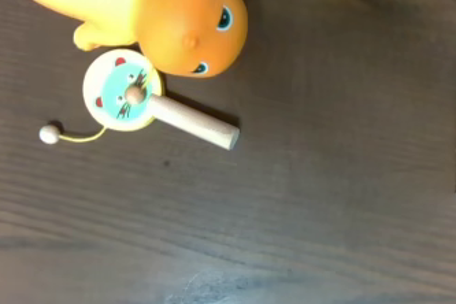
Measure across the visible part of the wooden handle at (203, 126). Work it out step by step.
Real size ≈ 5.8 cm
Edges: (149, 103), (236, 140)
Size in the image = √((236 - 149)² + (140 - 103)²) = 95 px
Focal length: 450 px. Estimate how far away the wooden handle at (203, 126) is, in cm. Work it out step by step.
Depth = focal length · real size / size in the image = 450 · 5.8 / 95 = 27.5 cm
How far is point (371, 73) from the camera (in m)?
0.291
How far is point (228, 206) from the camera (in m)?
0.295
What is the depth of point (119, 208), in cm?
29.3
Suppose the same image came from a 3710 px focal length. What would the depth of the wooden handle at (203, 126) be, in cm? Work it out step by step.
Depth = focal length · real size / size in the image = 3710 · 5.8 / 95 = 226.5 cm
